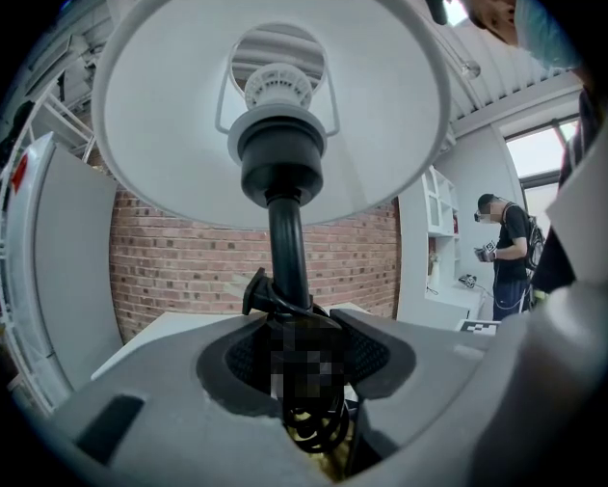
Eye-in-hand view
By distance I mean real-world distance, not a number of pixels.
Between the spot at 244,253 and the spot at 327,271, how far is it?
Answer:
54.0 cm
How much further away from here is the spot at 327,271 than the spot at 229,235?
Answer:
19.3 cm
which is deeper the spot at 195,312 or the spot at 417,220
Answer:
the spot at 417,220
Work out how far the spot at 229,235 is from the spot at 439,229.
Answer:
161.5 cm
